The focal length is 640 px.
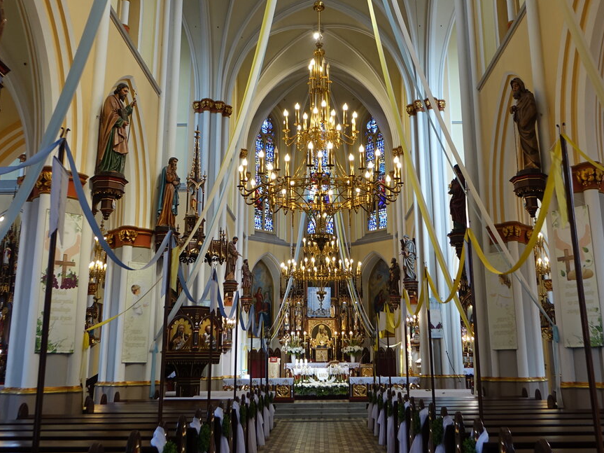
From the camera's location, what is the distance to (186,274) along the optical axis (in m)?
14.5

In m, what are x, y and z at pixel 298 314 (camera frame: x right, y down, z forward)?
(-0.13, 3.53, 25.92)

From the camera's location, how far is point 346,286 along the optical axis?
26682 millimetres

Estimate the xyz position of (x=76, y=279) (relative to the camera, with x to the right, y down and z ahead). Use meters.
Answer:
(-2.94, 0.68, 8.43)

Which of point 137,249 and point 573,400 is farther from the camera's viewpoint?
point 137,249

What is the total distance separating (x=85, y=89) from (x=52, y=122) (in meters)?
4.09

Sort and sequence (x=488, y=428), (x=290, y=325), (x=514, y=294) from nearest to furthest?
1. (x=488, y=428)
2. (x=514, y=294)
3. (x=290, y=325)

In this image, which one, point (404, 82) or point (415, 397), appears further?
point (404, 82)

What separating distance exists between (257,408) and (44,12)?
6639 mm

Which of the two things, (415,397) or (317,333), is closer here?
(415,397)

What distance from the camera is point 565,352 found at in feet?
26.9

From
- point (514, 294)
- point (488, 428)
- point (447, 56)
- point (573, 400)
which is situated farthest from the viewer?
point (447, 56)

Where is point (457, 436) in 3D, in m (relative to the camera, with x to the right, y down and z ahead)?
(1.27, 1.71, 5.22)

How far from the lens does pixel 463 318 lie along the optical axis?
952 cm

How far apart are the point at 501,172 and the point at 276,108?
17757 mm

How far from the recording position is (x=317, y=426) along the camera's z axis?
46.0 ft

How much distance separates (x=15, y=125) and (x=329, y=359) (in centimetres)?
1574

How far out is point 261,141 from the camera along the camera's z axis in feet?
91.4

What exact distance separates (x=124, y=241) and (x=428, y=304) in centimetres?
577

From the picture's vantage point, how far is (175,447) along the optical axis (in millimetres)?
4937

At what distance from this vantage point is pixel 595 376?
7.73 meters

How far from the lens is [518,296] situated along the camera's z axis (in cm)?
1112

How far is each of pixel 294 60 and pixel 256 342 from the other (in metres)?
11.1
